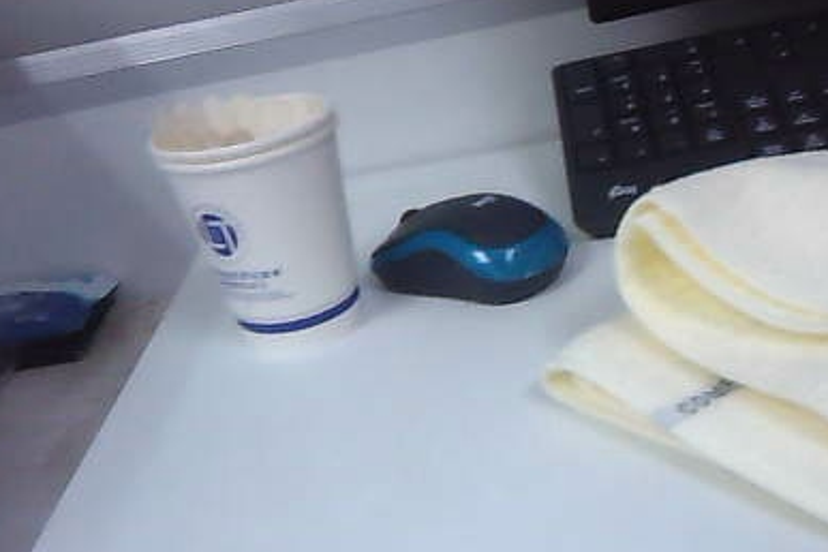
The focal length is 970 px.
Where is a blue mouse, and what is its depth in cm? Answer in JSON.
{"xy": [486, 249], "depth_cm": 41.7}
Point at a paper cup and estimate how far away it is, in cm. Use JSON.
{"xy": [249, 163], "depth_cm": 36.1}
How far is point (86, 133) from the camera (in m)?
0.60
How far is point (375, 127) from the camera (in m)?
0.61
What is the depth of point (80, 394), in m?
0.54
